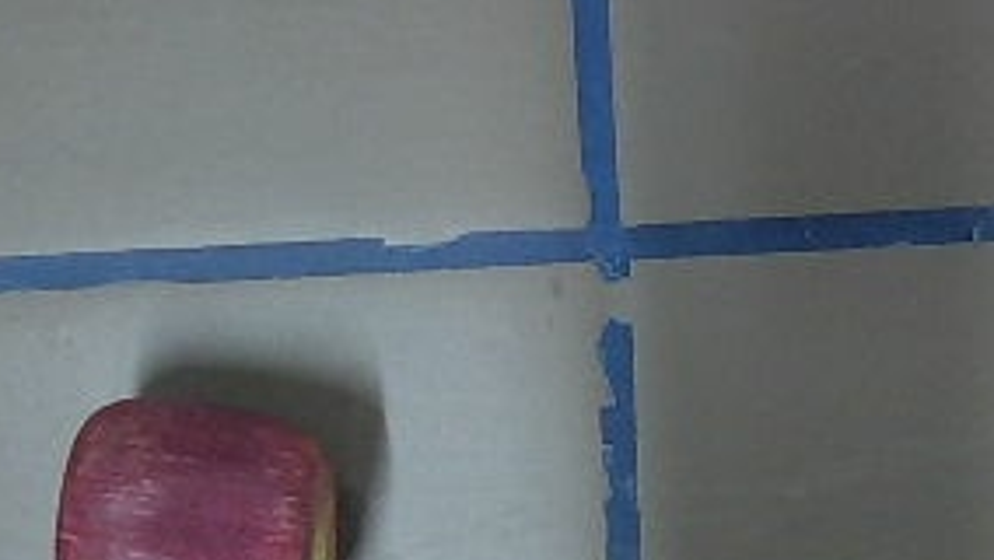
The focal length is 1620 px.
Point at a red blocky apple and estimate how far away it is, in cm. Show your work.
Pixel: (194, 502)
Edge pixels: (57, 542), (334, 542)
Span in pixels = 334 − 57 = 277 px
Physical span ≈ 6.9 cm
Depth = focal length × physical span ÷ span in pixels = 1620 × 6.9 ÷ 277 = 40.4 cm
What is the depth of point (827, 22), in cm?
44.3
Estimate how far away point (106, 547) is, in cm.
40.4
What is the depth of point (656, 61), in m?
0.446
